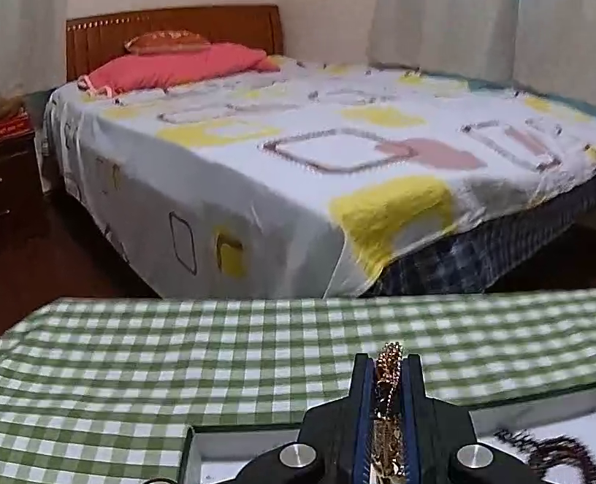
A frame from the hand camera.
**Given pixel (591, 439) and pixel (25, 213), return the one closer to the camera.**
Pixel (591, 439)

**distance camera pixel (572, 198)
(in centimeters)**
101.8 cm

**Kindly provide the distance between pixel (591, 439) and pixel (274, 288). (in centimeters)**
45.0 cm

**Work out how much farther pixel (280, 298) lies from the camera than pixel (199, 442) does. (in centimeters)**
32.4 cm

